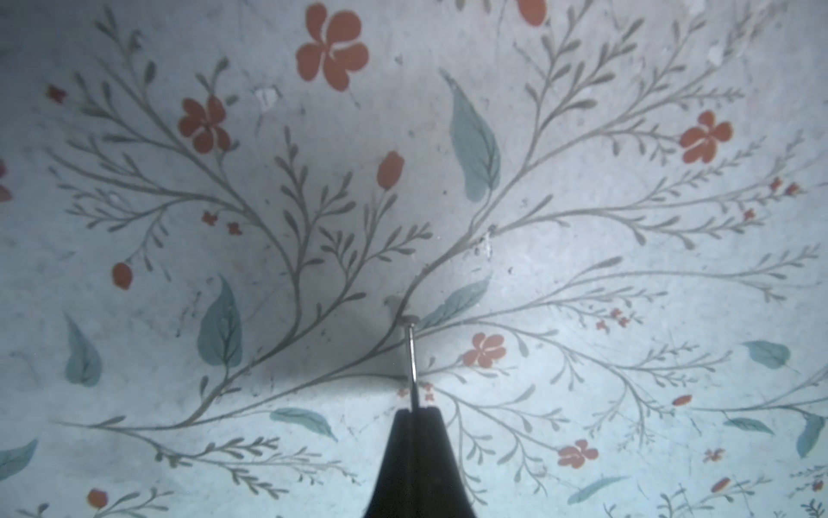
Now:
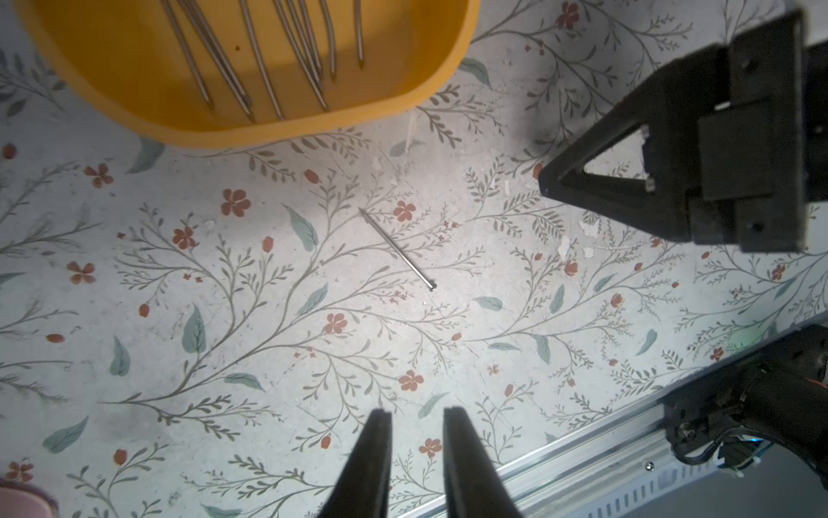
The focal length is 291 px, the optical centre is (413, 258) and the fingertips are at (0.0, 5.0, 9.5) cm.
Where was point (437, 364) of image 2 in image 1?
[629, 436]
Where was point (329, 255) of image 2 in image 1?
[513, 216]
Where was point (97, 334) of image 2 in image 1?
[32, 309]
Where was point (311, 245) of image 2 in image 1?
[482, 188]
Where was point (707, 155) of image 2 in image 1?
out of view
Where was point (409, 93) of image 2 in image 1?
out of view
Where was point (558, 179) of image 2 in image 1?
out of view
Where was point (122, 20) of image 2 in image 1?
out of view
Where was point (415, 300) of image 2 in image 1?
[643, 330]
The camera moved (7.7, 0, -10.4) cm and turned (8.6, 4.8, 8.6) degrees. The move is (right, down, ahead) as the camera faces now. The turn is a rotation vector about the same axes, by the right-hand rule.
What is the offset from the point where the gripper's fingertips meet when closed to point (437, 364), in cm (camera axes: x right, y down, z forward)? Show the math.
In image 1: (629, 436)
Lens distortion: small
Corrected for the turn = (629, 436) rotated by (-8.6, -4.8, -8.6) degrees = (640, 453)
Disparity in x = 640 - 437 = 203 px
Pixels from centre = 640 - 413 = 227 px
Depth = (focal length * move right - pixels from centre * move ahead) / disparity = (291 * 7.7 - 227 * (-10.4)) / 203 = (2240.7 - (-2360.8)) / 203 = 4601.5 / 203 = 22.7 cm
Right of the camera ≈ 1.8 cm
Down from the camera ≈ 7.7 cm
From the fingertips = (right, down, depth) - fingertips = (1.8, 7.7, 22.7) - (0.0, 5.0, 9.5) = (1.8, 2.7, 13.2) cm
Between the fingers? no
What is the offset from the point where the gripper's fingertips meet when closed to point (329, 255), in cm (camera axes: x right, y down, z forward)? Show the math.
In image 1: (513, 216)
Lens distortion: small
Corrected for the turn = (513, 216) rotated by (-8.6, -4.8, -8.6) degrees = (481, 248)
Disparity in x = 481 - 329 = 152 px
Pixels from centre = 481 - 413 = 68 px
Depth = (focal length * move right - pixels from centre * move ahead) / disparity = (291 * 7.7 - 68 * (-10.4)) / 152 = (2240.7 - (-707.2)) / 152 = 2947.9 / 152 = 19.4 cm
Right of the camera = (x - centre x) * depth / focal length = (329 - 413) * 19.4 / 291 = -5.6 cm
Down from the camera = (y - centre y) * depth / focal length = (255 - 258) * 19.4 / 291 = -0.2 cm
From the fingertips = (right, down, depth) - fingertips = (-5.6, -0.2, 19.4) - (0.0, 5.0, 9.5) = (-5.6, -5.2, 9.9) cm
Between the fingers? no
